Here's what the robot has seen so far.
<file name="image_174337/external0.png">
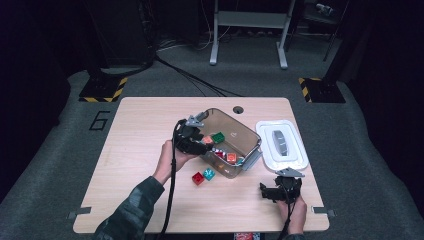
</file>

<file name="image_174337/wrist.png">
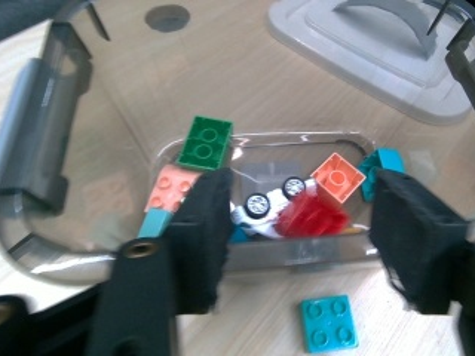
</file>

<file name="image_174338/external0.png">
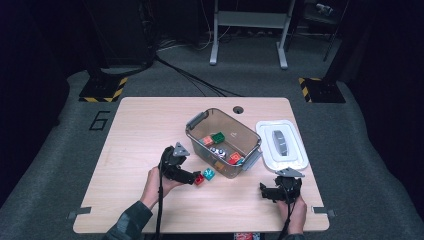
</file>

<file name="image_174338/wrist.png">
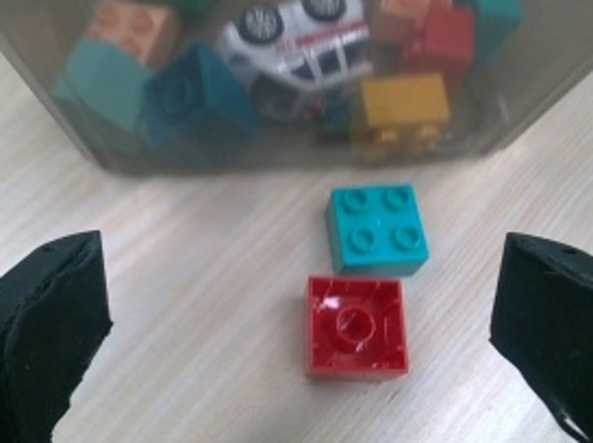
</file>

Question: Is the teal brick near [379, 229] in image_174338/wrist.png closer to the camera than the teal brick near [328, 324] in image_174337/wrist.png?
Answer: yes

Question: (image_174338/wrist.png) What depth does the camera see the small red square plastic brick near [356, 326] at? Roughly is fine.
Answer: around 0.16 meters

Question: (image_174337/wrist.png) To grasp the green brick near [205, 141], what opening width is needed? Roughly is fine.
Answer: around 0.03 meters

